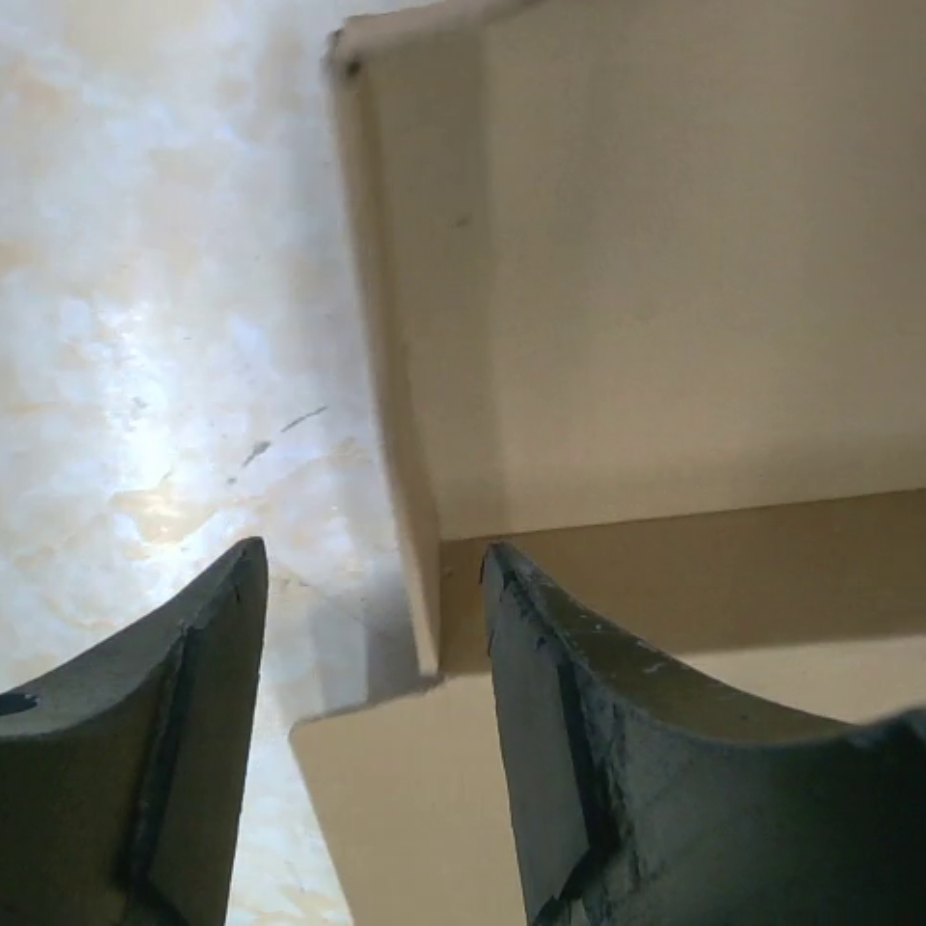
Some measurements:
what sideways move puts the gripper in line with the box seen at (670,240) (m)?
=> 0.097 m right
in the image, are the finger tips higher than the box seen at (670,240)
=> no
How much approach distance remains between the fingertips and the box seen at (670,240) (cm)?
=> 14.2 cm
